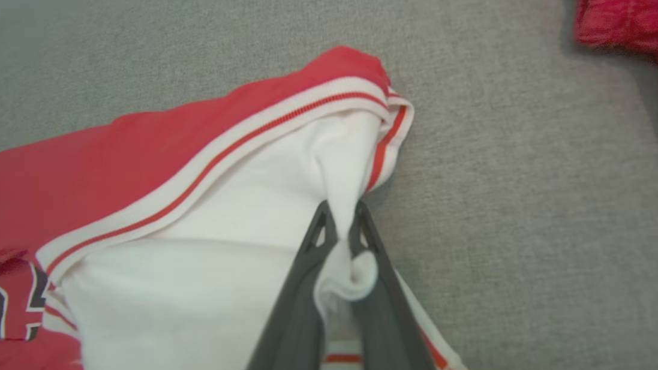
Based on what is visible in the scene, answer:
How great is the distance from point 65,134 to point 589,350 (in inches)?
11.41

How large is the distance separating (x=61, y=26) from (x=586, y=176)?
373 millimetres

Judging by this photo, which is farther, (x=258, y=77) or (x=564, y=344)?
(x=258, y=77)

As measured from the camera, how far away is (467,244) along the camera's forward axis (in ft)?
0.374

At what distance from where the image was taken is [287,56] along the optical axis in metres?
0.164

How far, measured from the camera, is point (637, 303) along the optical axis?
9.6cm

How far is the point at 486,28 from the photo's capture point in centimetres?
14.3

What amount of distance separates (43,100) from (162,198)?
0.525 feet

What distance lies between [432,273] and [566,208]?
60 mm

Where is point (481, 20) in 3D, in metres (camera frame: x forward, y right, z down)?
(0.145, 0.078, -0.084)

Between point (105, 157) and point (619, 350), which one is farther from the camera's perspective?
point (105, 157)

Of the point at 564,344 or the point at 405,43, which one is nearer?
the point at 564,344

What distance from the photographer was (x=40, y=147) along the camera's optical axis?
18.5 cm

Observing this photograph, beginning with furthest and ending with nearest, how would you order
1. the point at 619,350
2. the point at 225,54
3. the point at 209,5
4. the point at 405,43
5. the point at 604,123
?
the point at 209,5, the point at 225,54, the point at 405,43, the point at 604,123, the point at 619,350

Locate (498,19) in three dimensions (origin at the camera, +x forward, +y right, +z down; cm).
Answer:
(14.3, 8.5, -8.4)

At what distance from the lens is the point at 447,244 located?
0.116m

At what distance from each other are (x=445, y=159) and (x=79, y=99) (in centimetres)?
23.0

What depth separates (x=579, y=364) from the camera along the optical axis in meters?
0.095

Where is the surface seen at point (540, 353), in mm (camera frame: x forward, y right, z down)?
(99, 77, 61)

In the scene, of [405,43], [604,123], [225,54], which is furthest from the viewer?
[225,54]

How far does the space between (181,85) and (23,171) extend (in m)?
0.114

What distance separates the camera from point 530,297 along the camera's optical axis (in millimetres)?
104

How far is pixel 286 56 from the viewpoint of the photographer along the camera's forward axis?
0.165 meters
